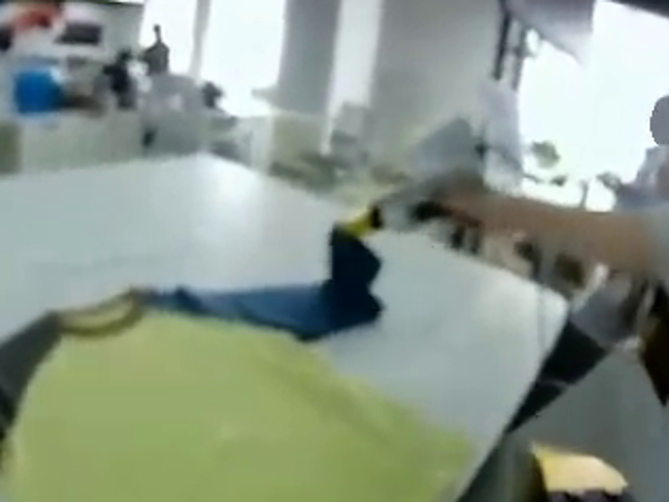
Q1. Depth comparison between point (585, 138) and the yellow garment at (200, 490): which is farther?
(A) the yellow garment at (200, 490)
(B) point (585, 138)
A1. B

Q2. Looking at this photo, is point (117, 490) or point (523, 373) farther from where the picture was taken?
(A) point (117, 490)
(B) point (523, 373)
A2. B

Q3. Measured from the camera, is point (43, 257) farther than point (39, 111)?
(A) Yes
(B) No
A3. B

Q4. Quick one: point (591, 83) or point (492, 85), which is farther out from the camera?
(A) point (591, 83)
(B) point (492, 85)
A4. A

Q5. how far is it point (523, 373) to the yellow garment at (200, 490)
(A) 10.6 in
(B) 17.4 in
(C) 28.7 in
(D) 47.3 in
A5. B

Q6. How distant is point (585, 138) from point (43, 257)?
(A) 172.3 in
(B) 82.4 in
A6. A

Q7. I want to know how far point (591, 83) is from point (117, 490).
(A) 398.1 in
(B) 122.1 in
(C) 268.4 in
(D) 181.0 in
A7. D

